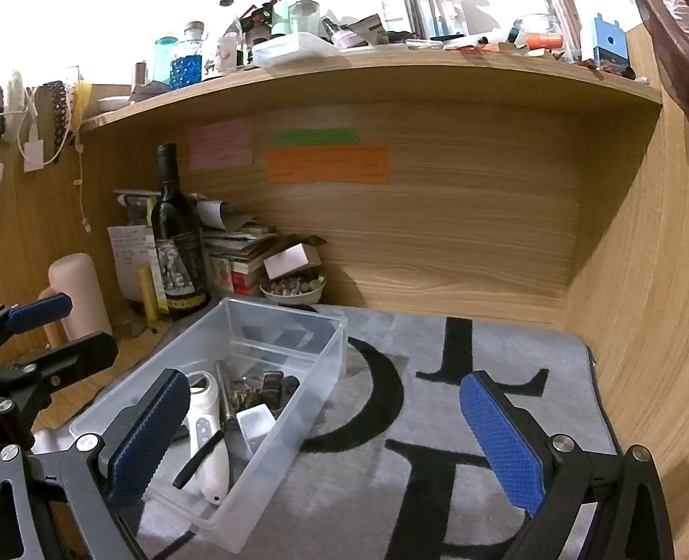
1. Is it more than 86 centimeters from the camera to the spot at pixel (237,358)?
no
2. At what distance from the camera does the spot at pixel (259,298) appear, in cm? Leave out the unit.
50.3
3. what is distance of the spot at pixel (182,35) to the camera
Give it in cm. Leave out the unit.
31.2
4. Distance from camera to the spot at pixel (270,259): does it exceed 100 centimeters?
no
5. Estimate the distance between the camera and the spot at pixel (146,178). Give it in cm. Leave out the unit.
53.8
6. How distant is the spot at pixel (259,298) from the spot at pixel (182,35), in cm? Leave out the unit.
42.4
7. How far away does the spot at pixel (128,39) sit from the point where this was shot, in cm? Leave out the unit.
46.2
